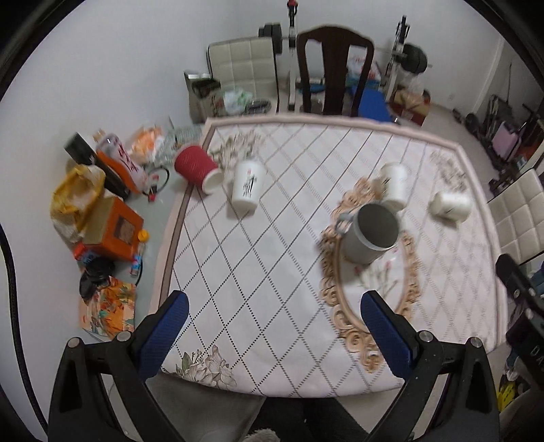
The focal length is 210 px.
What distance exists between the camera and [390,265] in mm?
363

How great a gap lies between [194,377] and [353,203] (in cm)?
47.9

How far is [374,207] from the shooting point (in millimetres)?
314

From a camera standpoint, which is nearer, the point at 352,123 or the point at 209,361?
the point at 209,361

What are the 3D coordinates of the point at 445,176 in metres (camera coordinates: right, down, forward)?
(0.501, -0.160, 0.442)

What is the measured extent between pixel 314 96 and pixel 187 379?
7.497 feet

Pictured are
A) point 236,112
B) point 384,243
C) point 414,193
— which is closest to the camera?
point 384,243

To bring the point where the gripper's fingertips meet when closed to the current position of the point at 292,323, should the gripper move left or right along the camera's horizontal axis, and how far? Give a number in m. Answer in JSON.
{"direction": "right", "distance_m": 0.034}

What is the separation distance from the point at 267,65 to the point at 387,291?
125.1cm

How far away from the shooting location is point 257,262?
1.279ft

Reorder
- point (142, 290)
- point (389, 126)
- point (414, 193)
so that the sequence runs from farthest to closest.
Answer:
1. point (389, 126)
2. point (414, 193)
3. point (142, 290)

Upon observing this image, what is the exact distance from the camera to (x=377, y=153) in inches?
18.93

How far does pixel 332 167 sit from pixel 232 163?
24.5 centimetres

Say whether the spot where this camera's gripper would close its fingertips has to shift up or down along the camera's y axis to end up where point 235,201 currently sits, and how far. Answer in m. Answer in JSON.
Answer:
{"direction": "up", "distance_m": 0.092}

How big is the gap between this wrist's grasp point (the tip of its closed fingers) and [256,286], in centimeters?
25.2

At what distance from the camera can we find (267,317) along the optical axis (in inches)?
13.65

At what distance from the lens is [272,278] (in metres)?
0.376

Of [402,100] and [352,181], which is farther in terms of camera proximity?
[402,100]

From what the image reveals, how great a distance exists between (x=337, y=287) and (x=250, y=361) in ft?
0.676

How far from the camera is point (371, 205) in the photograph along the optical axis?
31.2 centimetres

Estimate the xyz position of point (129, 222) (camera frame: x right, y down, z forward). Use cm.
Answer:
(-33.2, -1.9, 39.9)

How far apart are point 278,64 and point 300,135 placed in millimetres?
1815

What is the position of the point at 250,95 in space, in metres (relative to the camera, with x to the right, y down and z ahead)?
(-0.135, -0.801, 1.048)

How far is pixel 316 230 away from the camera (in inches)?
16.05

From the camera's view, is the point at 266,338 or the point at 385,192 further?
the point at 385,192

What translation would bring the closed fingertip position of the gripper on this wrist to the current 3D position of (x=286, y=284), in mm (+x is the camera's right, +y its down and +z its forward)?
(23, 61, 239)

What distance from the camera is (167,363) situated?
31.3 cm
